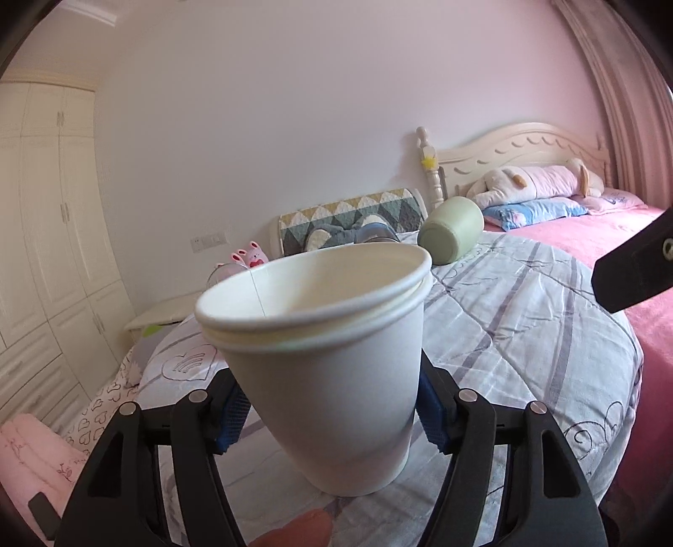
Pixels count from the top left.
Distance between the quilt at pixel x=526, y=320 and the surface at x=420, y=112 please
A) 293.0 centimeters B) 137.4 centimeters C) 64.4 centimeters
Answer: B)
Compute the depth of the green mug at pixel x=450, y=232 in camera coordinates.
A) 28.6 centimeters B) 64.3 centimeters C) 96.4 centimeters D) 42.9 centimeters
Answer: A)
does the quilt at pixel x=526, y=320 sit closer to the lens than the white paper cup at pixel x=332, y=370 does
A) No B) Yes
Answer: A)
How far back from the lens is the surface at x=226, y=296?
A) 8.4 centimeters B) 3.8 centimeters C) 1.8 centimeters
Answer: A)
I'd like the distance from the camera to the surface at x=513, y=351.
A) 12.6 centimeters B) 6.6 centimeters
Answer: A)
